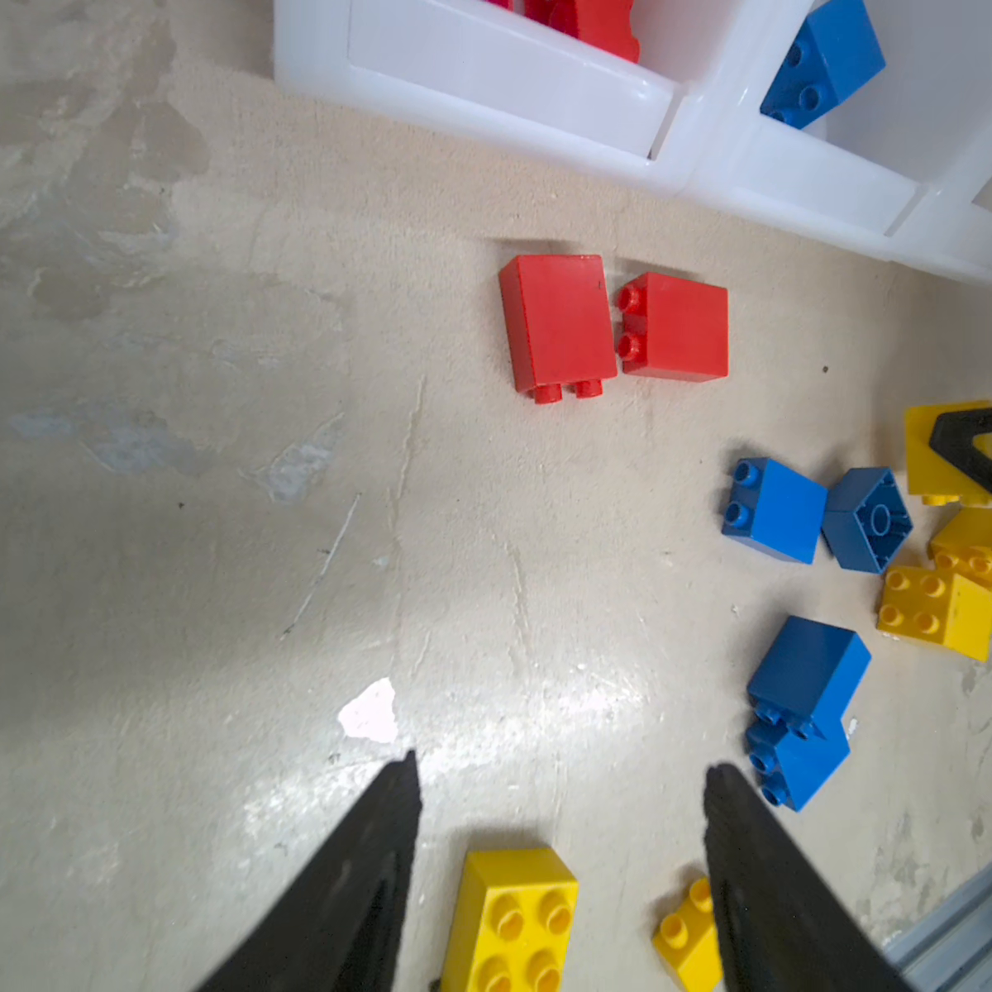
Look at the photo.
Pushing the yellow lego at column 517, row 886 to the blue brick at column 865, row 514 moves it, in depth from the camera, farther
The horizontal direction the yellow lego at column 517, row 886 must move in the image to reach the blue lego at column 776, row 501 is right.
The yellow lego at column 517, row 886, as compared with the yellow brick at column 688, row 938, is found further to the left in the image.
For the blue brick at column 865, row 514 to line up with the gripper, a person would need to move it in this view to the left.
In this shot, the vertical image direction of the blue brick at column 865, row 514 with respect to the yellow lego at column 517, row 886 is up.
